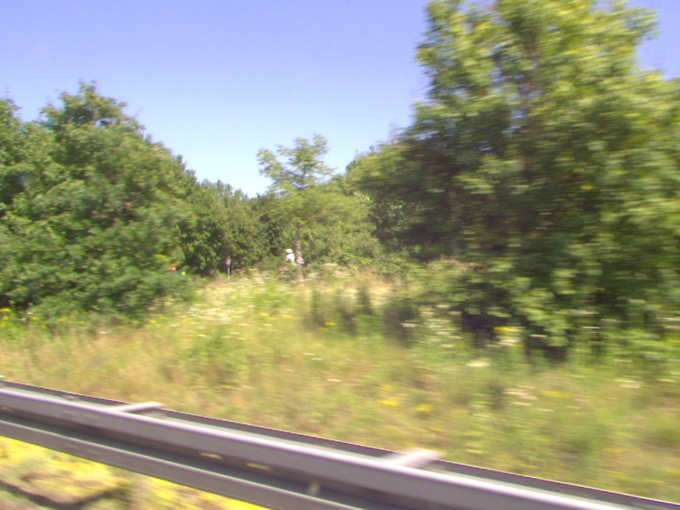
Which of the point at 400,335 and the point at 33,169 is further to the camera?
the point at 33,169

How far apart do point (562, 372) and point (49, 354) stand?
7.20 m

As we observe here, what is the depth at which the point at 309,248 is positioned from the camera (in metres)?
32.0

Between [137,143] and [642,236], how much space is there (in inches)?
416

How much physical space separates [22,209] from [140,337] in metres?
4.95

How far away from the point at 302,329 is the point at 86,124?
7.33 metres

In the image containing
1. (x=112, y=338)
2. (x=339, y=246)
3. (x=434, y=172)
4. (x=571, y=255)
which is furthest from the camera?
(x=339, y=246)

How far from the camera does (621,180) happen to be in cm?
647

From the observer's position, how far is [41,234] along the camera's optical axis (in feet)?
40.0

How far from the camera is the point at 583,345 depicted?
19.0 feet

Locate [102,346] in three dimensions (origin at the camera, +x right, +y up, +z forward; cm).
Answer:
(-347, -132, 943)

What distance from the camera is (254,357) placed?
777 centimetres

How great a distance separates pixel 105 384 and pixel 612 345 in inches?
232

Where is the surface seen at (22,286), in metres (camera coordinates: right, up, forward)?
(-5.65, -0.55, 11.61)

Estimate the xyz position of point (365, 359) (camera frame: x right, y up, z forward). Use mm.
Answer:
(313, -1185, 7171)

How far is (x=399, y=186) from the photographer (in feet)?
25.9

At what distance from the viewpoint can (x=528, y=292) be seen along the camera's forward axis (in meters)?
6.69

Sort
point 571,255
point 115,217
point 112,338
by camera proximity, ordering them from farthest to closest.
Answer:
point 115,217, point 112,338, point 571,255

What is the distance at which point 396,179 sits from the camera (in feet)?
27.3

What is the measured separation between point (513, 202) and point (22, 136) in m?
10.7

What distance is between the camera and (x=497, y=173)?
22.2ft

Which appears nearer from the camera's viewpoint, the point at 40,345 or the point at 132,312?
the point at 40,345

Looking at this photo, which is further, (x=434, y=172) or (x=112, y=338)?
(x=112, y=338)
